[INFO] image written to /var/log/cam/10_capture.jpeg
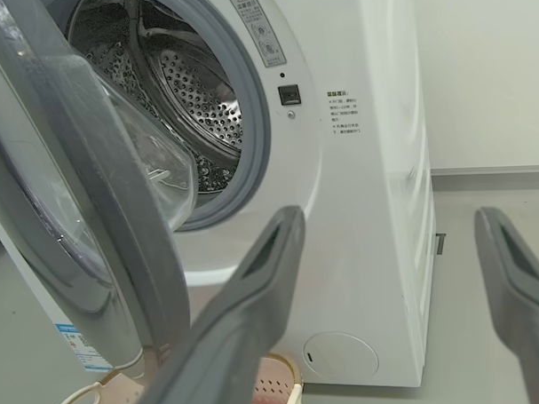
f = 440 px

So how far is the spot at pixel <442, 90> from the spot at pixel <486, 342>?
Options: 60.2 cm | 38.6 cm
60.2 cm
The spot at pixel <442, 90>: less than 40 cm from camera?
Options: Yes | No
No
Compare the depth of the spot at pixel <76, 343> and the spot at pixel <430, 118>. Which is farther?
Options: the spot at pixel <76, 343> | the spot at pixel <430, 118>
the spot at pixel <430, 118>
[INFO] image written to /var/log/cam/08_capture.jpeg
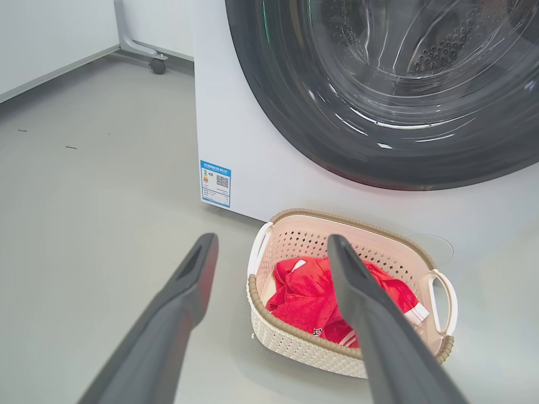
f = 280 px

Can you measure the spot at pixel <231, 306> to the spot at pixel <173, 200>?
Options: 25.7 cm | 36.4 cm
25.7 cm
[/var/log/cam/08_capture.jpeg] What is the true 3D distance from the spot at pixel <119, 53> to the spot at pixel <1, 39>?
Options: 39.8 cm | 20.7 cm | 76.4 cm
39.8 cm
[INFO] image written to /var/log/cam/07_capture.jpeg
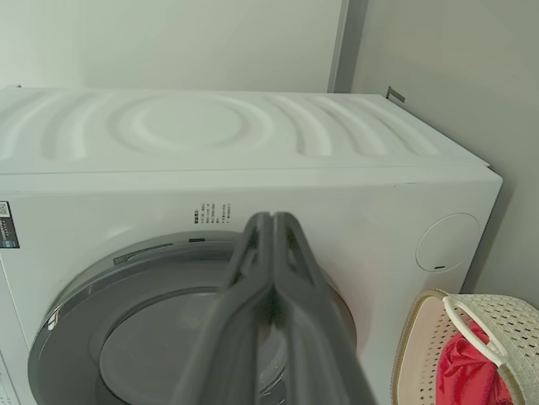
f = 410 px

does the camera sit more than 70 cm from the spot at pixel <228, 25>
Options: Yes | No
Yes
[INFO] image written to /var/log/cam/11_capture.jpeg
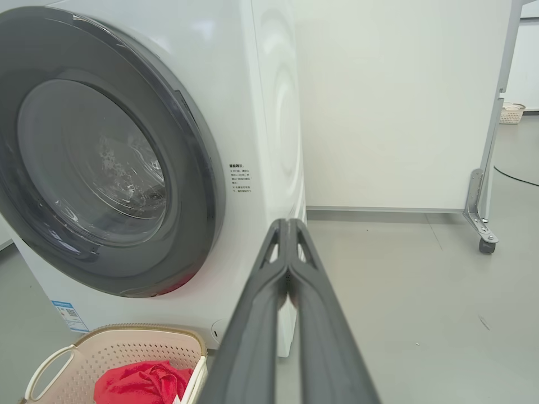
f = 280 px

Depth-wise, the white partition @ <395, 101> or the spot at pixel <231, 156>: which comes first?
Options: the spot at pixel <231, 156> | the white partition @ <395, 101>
the spot at pixel <231, 156>
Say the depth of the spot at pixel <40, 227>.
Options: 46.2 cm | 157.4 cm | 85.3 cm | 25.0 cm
46.2 cm
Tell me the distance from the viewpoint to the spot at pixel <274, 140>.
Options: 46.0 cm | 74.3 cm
46.0 cm
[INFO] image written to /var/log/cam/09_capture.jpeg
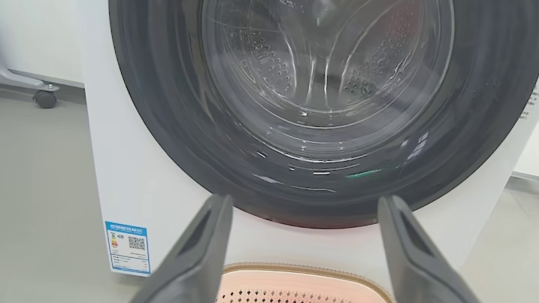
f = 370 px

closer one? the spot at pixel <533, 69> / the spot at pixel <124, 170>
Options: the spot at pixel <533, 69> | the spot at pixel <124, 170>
the spot at pixel <533, 69>
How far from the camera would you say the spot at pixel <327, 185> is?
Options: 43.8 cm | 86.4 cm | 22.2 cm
43.8 cm
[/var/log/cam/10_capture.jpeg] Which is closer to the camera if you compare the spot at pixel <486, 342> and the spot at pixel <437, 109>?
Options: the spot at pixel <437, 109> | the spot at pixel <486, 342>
the spot at pixel <486, 342>
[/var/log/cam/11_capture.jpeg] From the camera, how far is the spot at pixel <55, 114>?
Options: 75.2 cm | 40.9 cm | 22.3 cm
40.9 cm
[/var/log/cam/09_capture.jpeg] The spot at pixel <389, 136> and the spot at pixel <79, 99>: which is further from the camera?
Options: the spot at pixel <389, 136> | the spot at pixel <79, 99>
the spot at pixel <79, 99>
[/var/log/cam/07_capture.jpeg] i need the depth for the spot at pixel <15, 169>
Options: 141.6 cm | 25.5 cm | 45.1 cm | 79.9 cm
45.1 cm
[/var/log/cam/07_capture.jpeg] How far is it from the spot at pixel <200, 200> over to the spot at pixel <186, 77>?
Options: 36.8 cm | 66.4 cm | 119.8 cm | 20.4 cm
66.4 cm
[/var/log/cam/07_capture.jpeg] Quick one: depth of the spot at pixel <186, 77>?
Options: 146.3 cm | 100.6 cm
100.6 cm
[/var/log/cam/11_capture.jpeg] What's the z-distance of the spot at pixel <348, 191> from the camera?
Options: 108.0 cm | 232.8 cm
108.0 cm
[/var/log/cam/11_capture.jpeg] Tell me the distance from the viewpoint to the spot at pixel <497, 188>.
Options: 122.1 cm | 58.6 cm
122.1 cm
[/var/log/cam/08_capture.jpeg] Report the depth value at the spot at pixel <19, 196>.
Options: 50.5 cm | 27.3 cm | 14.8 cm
50.5 cm
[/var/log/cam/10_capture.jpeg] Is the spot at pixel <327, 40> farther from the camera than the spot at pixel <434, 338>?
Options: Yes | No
No
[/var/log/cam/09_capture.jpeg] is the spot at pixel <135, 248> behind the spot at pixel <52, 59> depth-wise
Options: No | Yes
No
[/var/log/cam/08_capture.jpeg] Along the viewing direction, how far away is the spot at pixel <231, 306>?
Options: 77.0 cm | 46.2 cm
46.2 cm
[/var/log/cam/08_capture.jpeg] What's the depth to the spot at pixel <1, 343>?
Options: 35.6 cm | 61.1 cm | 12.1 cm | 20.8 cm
35.6 cm
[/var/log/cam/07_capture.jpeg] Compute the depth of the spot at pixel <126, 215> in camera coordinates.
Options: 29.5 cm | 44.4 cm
44.4 cm
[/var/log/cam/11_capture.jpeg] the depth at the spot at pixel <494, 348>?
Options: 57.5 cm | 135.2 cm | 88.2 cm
57.5 cm
